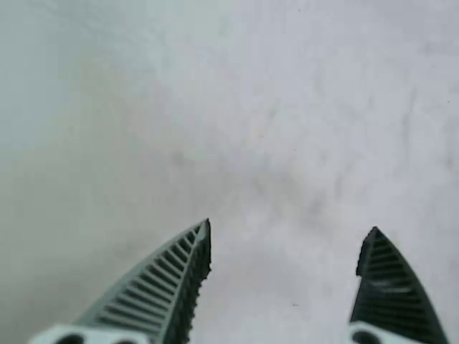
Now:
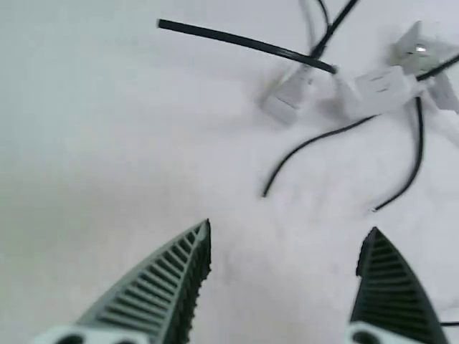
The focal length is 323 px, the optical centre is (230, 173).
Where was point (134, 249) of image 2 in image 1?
[339, 150]
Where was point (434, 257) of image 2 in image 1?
out of view
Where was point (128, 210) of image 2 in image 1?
[338, 97]
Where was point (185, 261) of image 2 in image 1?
on the gripper
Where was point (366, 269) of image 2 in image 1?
on the gripper
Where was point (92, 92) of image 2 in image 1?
out of view
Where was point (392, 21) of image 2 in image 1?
out of view
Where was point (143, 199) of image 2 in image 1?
[361, 87]
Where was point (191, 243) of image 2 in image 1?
on the gripper
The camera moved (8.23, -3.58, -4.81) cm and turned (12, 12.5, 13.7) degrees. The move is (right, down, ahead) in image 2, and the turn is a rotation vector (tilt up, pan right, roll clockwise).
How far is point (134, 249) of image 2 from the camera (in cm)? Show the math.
Same point in image 1: (339, 150)
Lens distortion: small
Corrected for the turn = (339, 150) rotated by (-12, -12.5, -13.7) degrees = (265, 201)
Shift in x = 265 - 134 = 131 px
Pixels from centre = 265 - 230 = 35 px
Depth = (focal length · move right - pixels from centre · move ahead) / shift = (323 · 8.23 - 35 · (-4.81)) / 131 = (2658.29 - (-168.35)) / 131 = 2826.64 / 131 = 21.6 cm
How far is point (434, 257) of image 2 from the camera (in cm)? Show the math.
Same point in image 1: out of view, so can't triangulate
Depth by eye ≈ 23.5 cm
